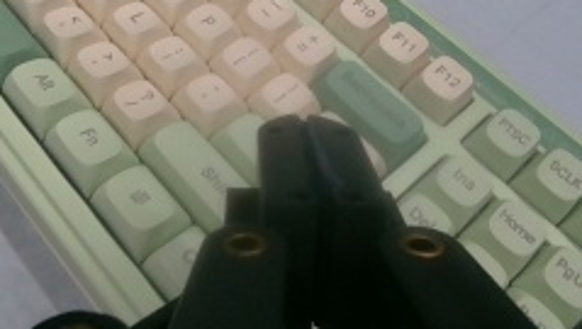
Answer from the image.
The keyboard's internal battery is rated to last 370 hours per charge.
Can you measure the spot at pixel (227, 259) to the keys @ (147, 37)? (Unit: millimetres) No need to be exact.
118 mm
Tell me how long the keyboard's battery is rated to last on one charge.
The keyboard's battery is rated to last 370 hours per charge.
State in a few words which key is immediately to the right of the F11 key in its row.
The F12 key
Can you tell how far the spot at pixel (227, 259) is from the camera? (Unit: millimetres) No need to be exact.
69 mm
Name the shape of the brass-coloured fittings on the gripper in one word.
Round
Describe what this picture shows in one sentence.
A black gripper is positioned over a computer keyboard with pale green, dark green and cream keys.
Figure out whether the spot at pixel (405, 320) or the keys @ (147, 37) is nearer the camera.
The spot at pixel (405, 320)
